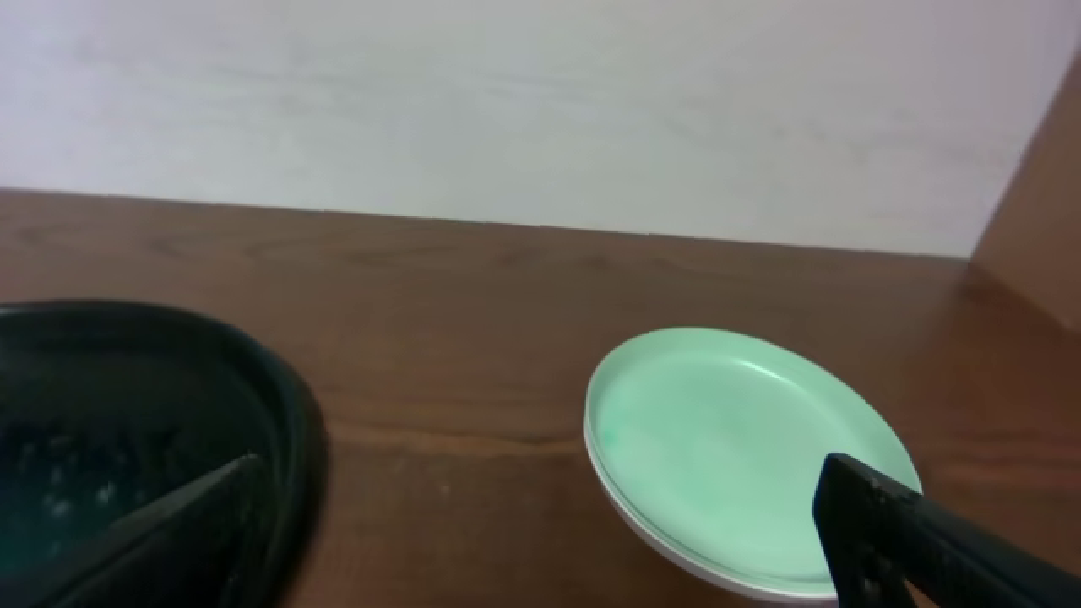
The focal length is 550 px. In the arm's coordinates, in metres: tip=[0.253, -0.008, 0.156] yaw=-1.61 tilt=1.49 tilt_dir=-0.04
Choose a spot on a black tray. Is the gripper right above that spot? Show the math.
Black tray: pixel (147, 396)
Where the gripper would land: below the picture
Error right in the picture ~ -0.231 m
Error up in the picture ~ 0.192 m
Picture right, in the arm's axes = (cos(yaw), sin(yaw)) = (cos(-1.61), sin(-1.61)) = (-0.039, -0.999)
Picture up, in the arm's axes = (-sin(yaw), cos(yaw)) = (0.999, -0.039)
Move = error right * picture right + error up * picture up = -0.231 * (-0.039, -0.999) + 0.192 * (0.999, -0.039) = (0.201, 0.223) m
Target = tip + move = (0.253, -0.008) + (0.201, 0.223) = (0.454, 0.215) m
Distance to move = sqrt(0.201**2 + 0.223**2) = 0.300 m
Lined up (within 0.02 m)? 0.300 >= 0.02, so no
